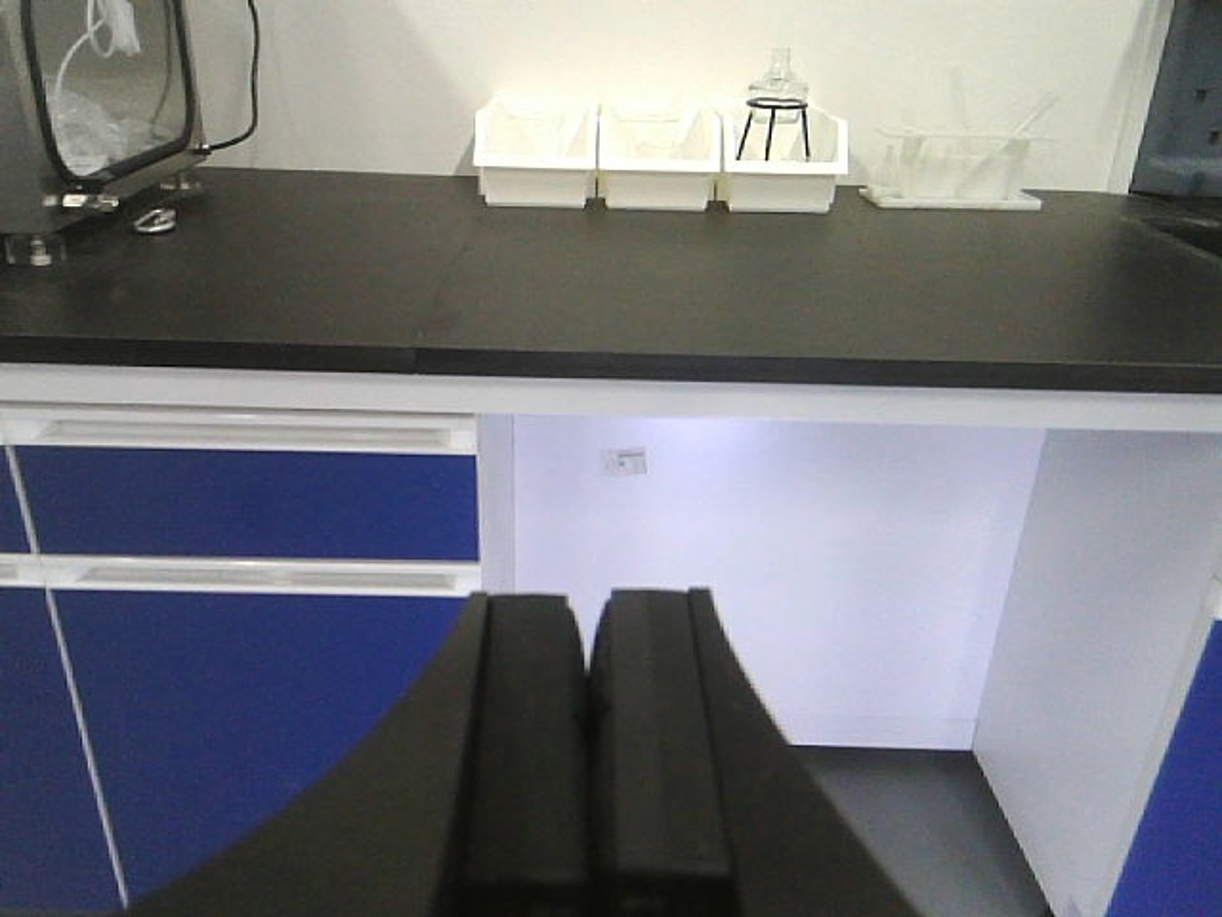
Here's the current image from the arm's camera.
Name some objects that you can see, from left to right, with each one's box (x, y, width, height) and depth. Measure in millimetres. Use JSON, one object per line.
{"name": "blue drawer cabinet", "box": [0, 588, 120, 323], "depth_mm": 975}
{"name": "blue drawer cabinet", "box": [17, 445, 460, 115], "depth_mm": 805}
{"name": "blue drawer cabinet", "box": [57, 590, 403, 308], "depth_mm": 896}
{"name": "small metal object", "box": [59, 191, 61, 21], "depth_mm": 919}
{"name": "small metal object", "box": [132, 206, 46, 29], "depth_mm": 1051}
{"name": "small metal object", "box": [160, 170, 42, 29], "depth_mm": 1224}
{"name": "white plastic bin", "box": [474, 96, 124, 112], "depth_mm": 1202}
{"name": "white plastic bin", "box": [598, 103, 124, 107], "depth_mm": 1185}
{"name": "white power outlet", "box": [601, 447, 46, 29], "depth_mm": 1181}
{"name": "white plastic bin", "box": [718, 107, 130, 107], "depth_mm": 1173}
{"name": "glass flask", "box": [747, 48, 63, 74], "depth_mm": 1181}
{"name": "white plastic bin", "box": [863, 130, 180, 80], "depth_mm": 1240}

